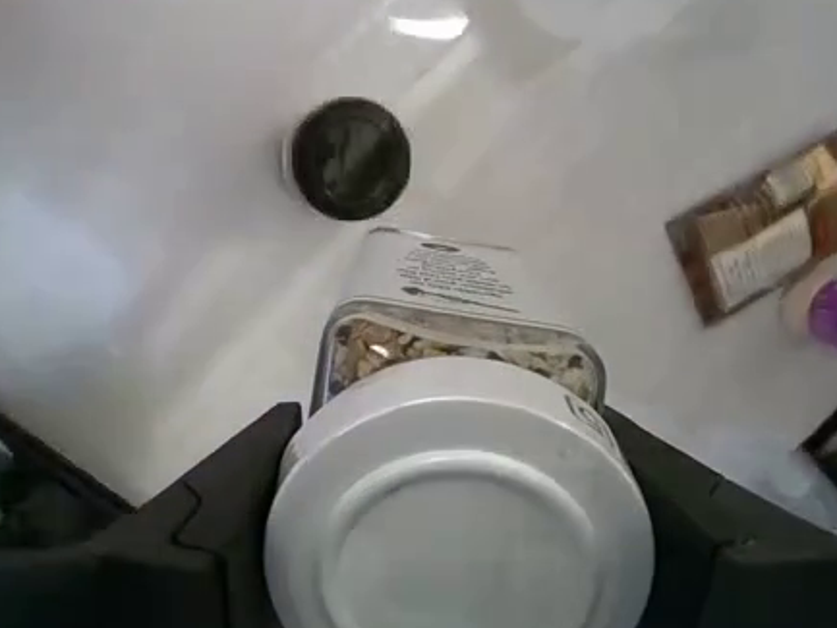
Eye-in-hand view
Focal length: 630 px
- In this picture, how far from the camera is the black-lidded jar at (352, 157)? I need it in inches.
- 9.0in.
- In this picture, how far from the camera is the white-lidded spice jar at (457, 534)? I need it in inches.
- 2.7in.
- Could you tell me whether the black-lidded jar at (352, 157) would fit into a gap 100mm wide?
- Yes.
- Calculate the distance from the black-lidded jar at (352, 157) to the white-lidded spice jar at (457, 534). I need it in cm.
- 18.2cm.
